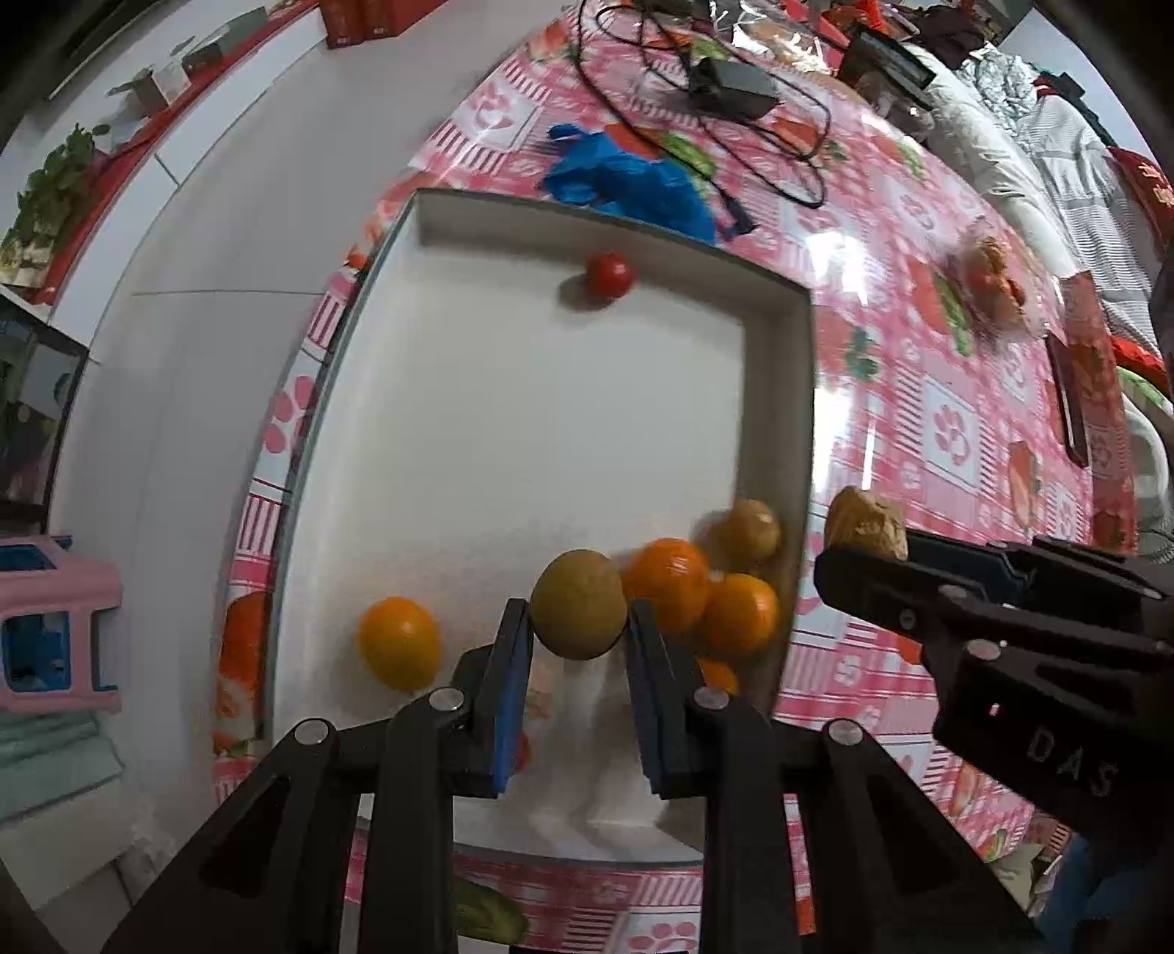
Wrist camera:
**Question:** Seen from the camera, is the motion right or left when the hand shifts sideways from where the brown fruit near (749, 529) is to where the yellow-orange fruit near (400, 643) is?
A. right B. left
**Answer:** B

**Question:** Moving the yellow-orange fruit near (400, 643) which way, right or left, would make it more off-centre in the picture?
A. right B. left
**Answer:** B

